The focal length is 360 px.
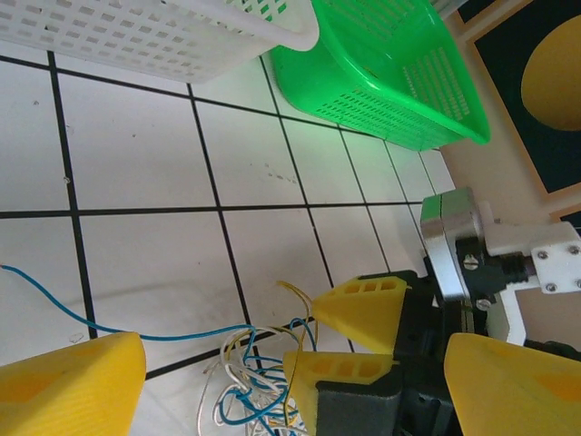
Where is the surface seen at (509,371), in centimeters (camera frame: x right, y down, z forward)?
(4.4, 3.0, 7.0)

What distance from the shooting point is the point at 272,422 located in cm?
23.6

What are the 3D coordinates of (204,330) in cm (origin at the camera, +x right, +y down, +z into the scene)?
(-5.5, 7.2, 23.4)

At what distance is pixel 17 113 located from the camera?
0.677 ft

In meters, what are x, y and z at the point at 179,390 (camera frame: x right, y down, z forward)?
(-0.065, 0.100, 0.210)

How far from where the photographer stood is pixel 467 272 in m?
0.144

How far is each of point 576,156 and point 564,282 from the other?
1.888 ft

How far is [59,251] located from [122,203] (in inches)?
1.84

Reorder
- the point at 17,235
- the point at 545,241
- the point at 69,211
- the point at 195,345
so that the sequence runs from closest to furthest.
1. the point at 545,241
2. the point at 17,235
3. the point at 69,211
4. the point at 195,345

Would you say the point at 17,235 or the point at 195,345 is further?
the point at 195,345

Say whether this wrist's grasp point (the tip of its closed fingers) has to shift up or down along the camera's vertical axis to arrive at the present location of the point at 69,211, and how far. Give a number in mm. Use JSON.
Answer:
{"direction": "up", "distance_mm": 39}

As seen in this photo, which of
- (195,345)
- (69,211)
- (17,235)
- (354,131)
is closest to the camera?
(17,235)

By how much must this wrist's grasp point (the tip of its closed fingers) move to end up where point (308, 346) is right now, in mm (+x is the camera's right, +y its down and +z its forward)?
(14, 66, 191)

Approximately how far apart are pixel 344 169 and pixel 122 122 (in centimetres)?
24.4

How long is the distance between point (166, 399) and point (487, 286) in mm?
179

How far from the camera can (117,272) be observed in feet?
0.694

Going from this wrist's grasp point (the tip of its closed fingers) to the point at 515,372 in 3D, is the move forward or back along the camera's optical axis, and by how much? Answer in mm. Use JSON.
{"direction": "back", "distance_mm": 24}

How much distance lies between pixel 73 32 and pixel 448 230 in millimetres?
230

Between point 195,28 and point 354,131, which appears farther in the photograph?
point 354,131

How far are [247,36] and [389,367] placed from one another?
211 millimetres

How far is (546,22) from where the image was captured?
0.584 meters

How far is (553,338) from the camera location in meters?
0.587

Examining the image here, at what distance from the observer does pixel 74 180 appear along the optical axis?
0.214 m

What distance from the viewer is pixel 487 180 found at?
652mm

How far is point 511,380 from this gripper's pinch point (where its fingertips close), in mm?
49

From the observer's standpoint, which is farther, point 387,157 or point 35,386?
point 387,157

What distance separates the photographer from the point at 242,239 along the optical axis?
28.1 cm
